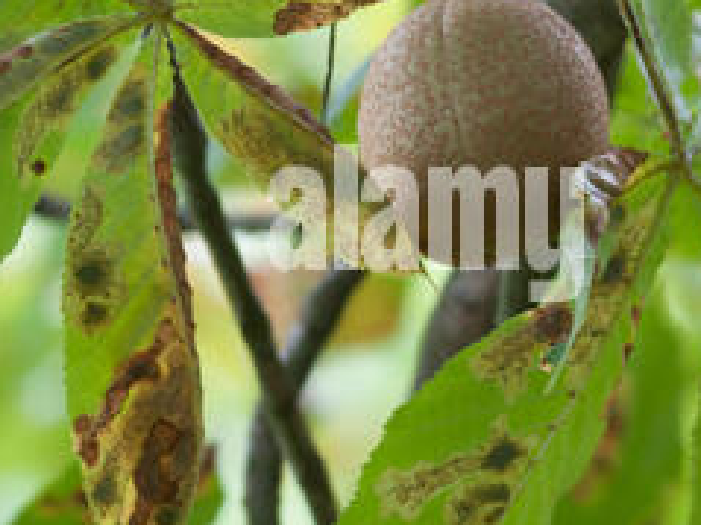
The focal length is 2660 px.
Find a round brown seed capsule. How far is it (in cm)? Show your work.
Pixel: (482, 104)
Edges: (368, 171), (582, 39)
Size in pixels = √((582 - 368)² + (171 - 39)²) = 251 px
Physical size ≈ 4.7 cm
Depth = focal length × physical size / size in pixels = 2660 × 4.7 / 251 = 49.8 cm
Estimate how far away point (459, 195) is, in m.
0.496
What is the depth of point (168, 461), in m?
0.492
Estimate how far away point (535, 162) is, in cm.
49.6
